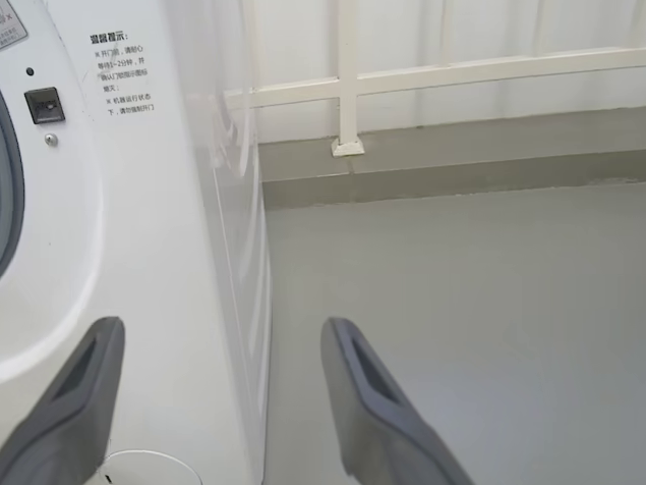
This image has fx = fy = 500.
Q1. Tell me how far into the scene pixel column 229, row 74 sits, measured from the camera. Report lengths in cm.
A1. 43.7 cm.

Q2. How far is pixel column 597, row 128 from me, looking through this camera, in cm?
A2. 120.1 cm.

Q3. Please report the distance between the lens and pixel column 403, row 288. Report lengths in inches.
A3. 33.8 in.

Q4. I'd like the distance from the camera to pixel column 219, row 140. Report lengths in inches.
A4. 14.3 in.

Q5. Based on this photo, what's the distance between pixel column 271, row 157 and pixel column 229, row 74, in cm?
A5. 70.8 cm.

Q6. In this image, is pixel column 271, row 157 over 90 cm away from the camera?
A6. Yep.

